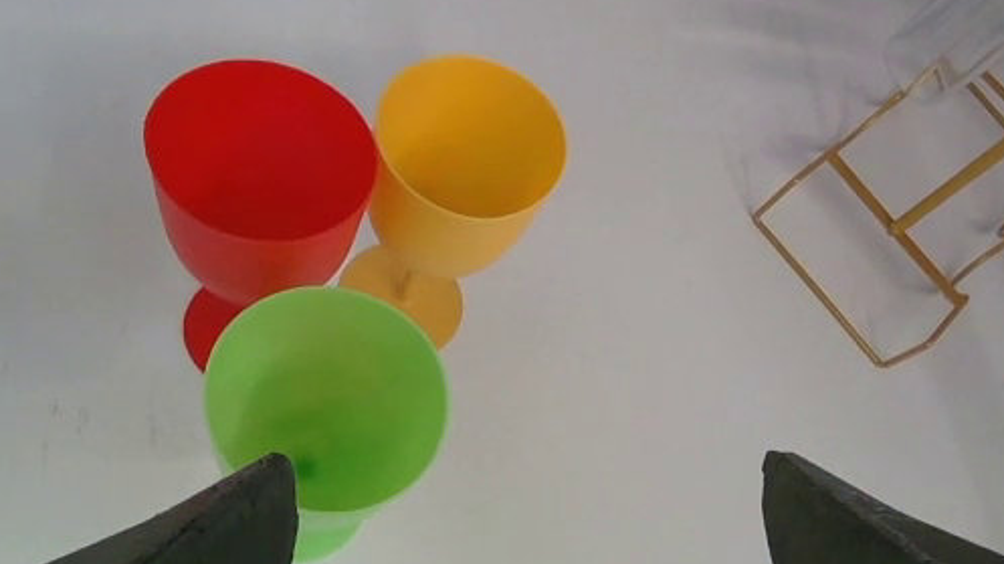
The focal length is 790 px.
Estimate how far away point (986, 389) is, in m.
0.618
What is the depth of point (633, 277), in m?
0.536
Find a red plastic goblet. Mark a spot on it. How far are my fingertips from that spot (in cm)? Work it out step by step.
Where the fingertips would meet: at (527, 473), depth ~ 14.9 cm
Red plastic goblet: at (261, 156), depth ~ 33.7 cm
Ahead = object depth - fingertip depth = 33.7 - 14.9 = 18.8 cm
Right of the fingertips ~ -11.7 cm
Down from the fingertips ~ -11.3 cm
Distance = sqrt(ahead**2 + right**2 + down**2) = sqrt(18.8**2 + (-11.7)**2 + (-11.3)**2) = 24.9 cm
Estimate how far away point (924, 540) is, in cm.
9.8
